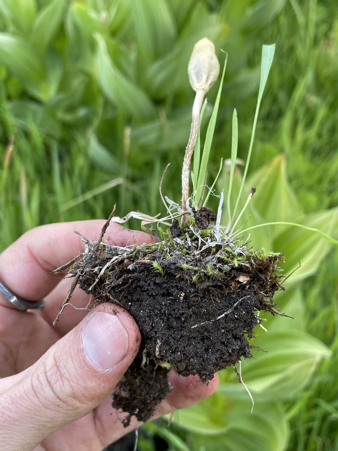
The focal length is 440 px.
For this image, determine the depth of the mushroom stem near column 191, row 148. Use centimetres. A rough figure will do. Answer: About 15cm.
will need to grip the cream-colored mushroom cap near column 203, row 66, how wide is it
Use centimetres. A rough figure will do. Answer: I'd estimate 1cm.
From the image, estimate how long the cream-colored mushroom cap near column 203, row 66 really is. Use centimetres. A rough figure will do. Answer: 2cm end to end.
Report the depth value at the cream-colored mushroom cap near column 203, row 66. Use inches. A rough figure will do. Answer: Somewhere near 6in.
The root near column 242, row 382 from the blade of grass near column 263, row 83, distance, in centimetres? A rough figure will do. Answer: roughly 10cm
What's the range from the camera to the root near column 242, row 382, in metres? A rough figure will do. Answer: Looks like 0.14m.
